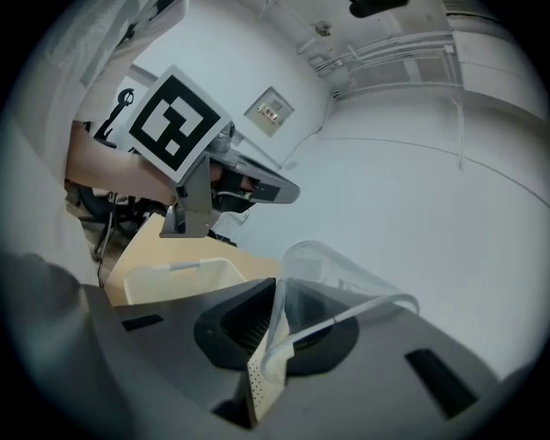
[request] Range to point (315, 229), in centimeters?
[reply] Depth: 112.0 cm.
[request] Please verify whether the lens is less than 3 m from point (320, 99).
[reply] Yes.
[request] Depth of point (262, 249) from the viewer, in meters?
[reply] Its depth is about 1.523 m.
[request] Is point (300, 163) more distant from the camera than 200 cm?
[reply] No.
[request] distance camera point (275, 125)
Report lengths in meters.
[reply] Point (275, 125) sits about 1.531 m away.
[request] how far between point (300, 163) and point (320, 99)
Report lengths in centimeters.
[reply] Straight line: 114.3 cm.
